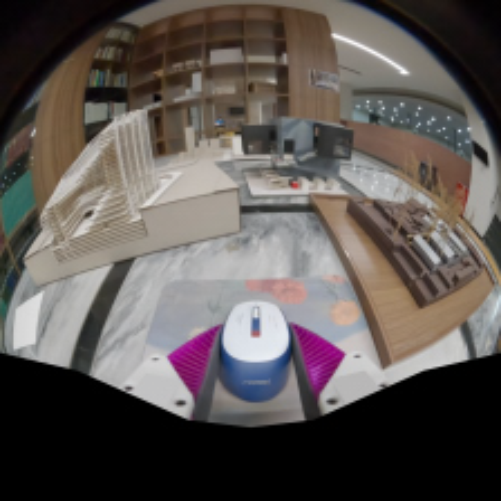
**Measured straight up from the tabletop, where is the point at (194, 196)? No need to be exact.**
0.09 m

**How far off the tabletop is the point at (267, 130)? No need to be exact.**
0.17 m

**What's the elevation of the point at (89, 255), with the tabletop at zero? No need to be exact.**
0.03 m

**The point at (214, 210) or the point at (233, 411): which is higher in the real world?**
The point at (214, 210)

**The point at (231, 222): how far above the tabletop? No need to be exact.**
0.03 m

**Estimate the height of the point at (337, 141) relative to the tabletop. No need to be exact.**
0.16 m

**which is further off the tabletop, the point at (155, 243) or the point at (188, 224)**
The point at (188, 224)

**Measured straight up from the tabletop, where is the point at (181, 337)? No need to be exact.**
0.00 m

